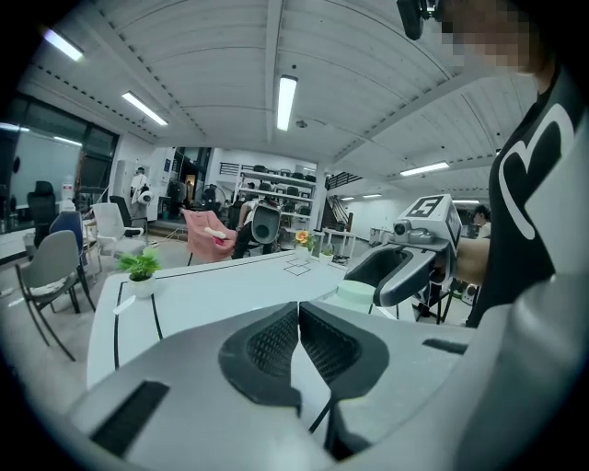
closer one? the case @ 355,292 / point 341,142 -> Should be the case @ 355,292.
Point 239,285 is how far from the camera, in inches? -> That's 13.9 inches.
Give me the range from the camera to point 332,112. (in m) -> I'd estimate 1.991 meters.
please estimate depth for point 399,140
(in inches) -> I'd estimate 85.6 inches.
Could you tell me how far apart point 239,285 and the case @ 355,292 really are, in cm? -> Around 31.6 centimeters, point to point.
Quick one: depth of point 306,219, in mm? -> 3794 millimeters or so.
